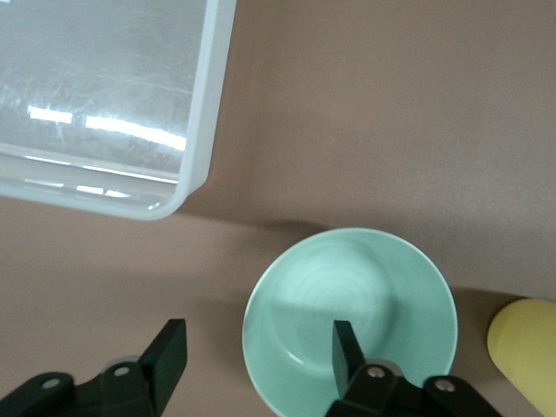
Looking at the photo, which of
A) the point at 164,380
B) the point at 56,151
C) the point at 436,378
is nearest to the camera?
the point at 436,378

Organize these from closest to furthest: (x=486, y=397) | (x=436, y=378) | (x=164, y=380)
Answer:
1. (x=436, y=378)
2. (x=164, y=380)
3. (x=486, y=397)

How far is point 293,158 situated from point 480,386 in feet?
0.681

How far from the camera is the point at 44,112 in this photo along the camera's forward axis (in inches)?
8.55

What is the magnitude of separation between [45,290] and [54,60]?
143mm

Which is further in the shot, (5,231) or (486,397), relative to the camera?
(486,397)

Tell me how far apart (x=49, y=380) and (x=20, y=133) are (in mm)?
175

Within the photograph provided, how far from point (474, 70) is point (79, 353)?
1.038 ft

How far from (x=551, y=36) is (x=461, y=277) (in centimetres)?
16.7

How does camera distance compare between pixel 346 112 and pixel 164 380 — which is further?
pixel 346 112

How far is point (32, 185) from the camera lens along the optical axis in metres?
0.129

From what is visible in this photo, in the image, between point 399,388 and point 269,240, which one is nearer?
point 399,388

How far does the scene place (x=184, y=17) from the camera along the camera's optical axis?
217 millimetres

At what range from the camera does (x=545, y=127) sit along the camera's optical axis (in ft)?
0.764

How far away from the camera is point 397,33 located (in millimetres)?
225

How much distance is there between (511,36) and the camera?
22.8 cm

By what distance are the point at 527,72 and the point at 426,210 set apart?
11.1 centimetres

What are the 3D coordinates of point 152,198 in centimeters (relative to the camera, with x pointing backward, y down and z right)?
(-13.8, -0.4, -4.9)

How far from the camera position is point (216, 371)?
23.4 cm

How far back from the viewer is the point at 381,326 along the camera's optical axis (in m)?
0.230

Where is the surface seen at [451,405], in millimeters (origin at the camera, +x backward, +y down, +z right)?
(-94, 53, 47)

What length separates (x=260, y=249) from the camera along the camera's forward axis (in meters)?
0.230

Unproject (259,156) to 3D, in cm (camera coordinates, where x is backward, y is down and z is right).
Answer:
(-22.6, -3.3, -1.2)
